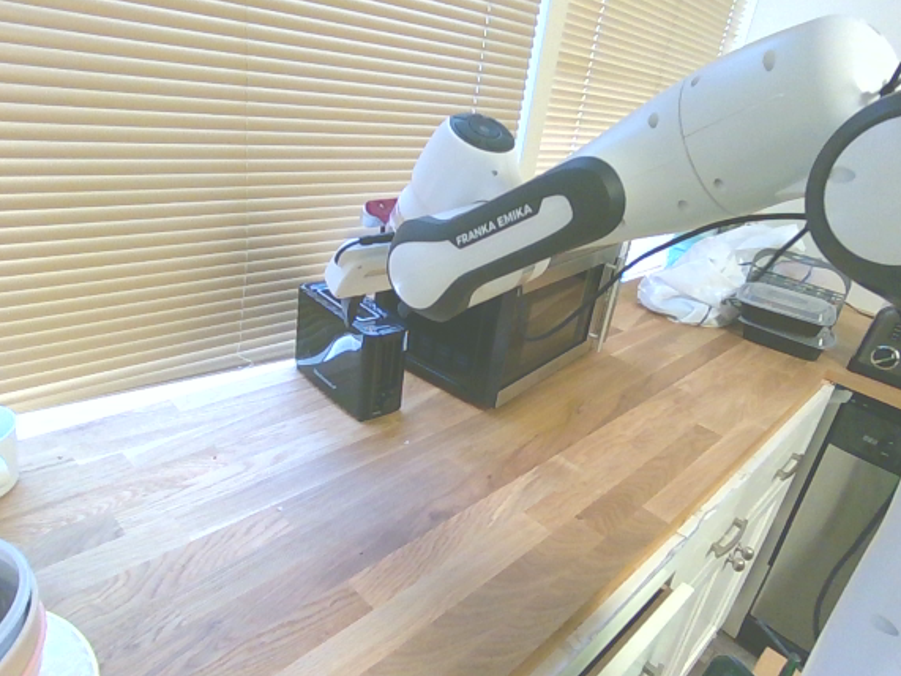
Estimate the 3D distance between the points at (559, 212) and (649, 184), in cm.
6.7
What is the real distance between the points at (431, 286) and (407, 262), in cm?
3.1
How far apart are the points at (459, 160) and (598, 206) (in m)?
0.199
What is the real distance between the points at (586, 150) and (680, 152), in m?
0.069
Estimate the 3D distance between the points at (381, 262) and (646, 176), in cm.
35.6
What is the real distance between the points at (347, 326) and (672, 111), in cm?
52.8
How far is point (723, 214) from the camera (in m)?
0.448
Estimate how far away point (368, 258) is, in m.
0.698
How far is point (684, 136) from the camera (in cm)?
42.2
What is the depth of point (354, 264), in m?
0.695
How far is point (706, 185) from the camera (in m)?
0.428
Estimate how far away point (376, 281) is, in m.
0.750
